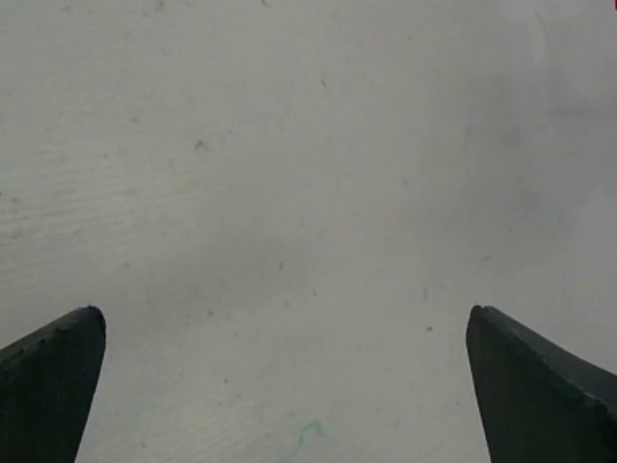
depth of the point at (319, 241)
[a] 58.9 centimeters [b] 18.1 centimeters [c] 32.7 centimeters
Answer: c
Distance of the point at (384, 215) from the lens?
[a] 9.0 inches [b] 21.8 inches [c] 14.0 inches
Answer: c
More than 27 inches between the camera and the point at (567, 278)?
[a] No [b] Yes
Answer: a
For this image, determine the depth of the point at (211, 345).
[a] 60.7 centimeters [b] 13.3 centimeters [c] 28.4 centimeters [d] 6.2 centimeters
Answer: c
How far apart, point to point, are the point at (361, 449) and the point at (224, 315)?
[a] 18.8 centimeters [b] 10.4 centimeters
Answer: b
